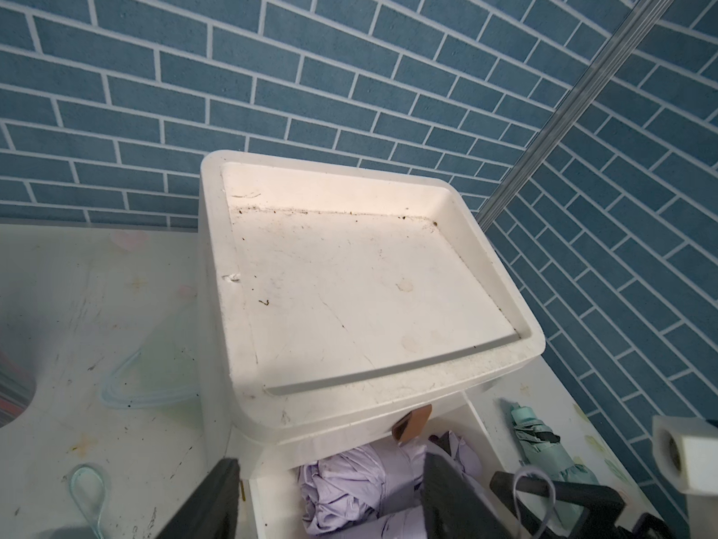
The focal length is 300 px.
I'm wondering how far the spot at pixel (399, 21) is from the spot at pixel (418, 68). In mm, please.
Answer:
Approximately 73 mm
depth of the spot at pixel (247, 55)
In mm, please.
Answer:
Approximately 413 mm
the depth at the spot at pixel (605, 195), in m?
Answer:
Approximately 0.643 m
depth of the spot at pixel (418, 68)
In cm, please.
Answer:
Approximately 51.6 cm
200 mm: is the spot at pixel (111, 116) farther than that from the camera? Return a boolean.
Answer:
True
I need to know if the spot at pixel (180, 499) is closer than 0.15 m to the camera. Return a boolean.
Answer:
False
